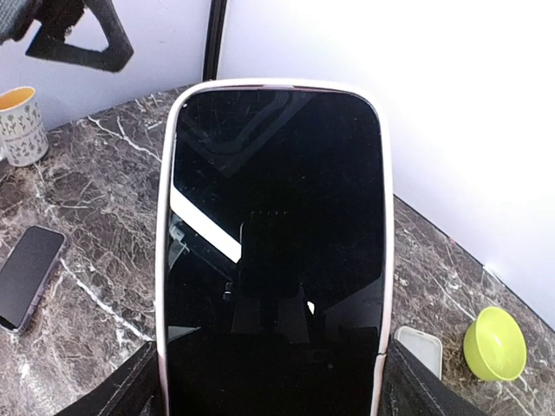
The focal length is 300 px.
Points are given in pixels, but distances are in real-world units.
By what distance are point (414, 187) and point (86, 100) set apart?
722 mm

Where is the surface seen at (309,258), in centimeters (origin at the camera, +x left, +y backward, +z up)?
(-1.2, -8.7, -1.5)

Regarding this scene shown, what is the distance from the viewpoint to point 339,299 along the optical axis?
0.277 feet

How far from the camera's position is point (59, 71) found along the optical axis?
45.8cm

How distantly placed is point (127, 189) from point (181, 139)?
373 mm

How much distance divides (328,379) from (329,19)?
1.970 ft

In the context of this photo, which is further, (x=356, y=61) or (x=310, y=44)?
(x=310, y=44)

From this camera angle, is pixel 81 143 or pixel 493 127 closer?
pixel 493 127

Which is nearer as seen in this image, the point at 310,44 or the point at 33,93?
the point at 33,93

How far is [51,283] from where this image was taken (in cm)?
28.4

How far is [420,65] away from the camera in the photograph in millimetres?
424

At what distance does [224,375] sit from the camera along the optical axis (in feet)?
0.267

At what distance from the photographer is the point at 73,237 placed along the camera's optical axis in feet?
1.099

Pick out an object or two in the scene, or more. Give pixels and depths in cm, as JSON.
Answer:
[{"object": "phone", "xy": [31, 276], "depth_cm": 27.2}]

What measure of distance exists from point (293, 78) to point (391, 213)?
0.605 m

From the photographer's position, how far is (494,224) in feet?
1.448

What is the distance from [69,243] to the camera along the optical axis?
0.328 m

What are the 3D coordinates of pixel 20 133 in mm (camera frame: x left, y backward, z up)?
(403, -353, 121)
